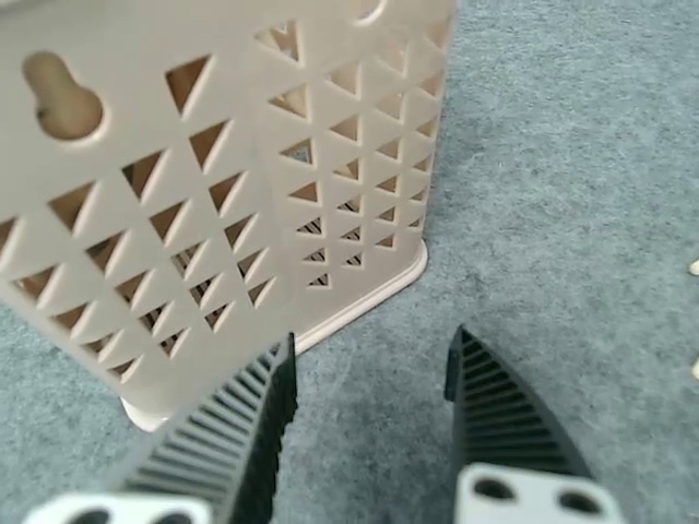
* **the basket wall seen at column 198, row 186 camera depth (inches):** 4.4
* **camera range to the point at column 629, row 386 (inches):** 6.9
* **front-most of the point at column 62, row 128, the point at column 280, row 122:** point at column 62, row 128
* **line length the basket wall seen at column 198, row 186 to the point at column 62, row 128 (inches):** 1.2
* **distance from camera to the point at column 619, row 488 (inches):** 6.2
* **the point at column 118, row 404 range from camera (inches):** 7.2
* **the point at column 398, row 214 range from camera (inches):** 6.7
